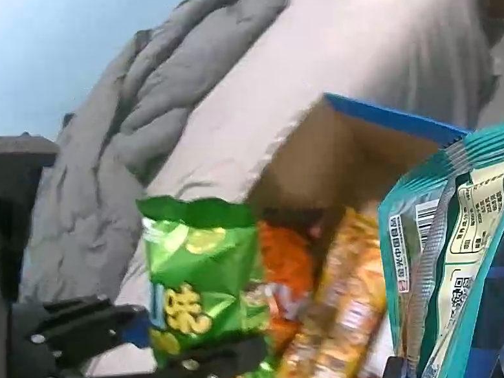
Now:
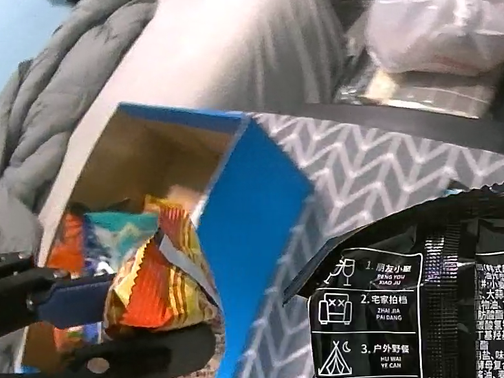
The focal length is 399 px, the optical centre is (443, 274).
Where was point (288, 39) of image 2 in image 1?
[442, 49]
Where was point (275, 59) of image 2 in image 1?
[429, 69]
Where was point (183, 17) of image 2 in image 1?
[325, 10]
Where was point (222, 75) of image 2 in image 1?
[377, 78]
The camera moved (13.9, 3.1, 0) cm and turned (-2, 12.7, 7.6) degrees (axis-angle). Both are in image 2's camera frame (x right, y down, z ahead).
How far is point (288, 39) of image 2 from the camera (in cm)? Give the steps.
In image 1: (442, 49)
Lens distortion: too large to triangulate
Depth ≈ 89.7 cm
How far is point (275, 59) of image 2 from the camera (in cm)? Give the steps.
In image 1: (429, 69)
Lens distortion: too large to triangulate
Depth ≈ 89.2 cm
